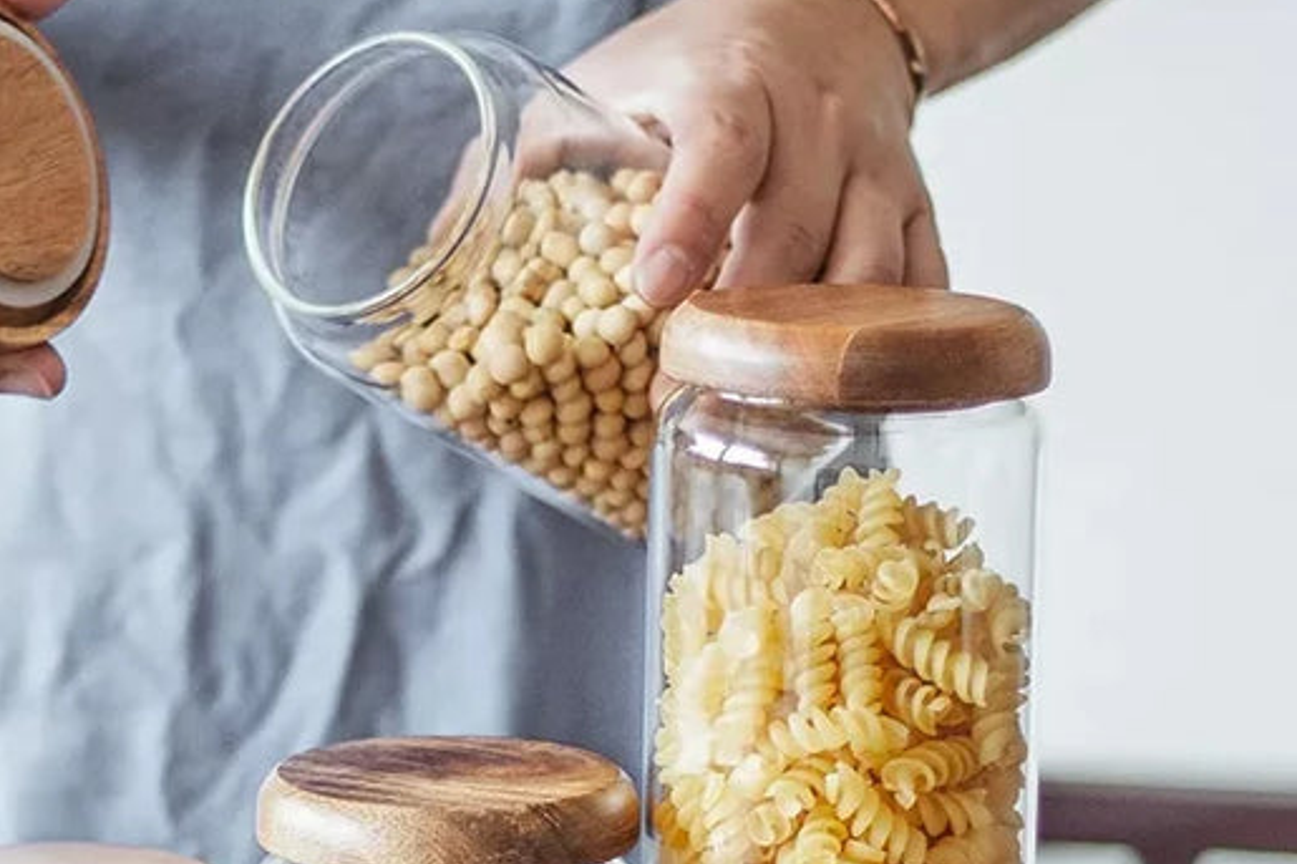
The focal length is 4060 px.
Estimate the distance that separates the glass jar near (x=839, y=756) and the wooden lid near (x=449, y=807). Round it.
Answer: 4 in
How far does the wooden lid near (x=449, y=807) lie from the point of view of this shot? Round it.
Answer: 39 in
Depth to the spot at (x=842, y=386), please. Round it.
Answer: 38 in
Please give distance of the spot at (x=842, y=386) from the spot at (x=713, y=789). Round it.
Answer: 4 in
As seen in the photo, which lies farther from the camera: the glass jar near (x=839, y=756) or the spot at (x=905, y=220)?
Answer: the spot at (x=905, y=220)
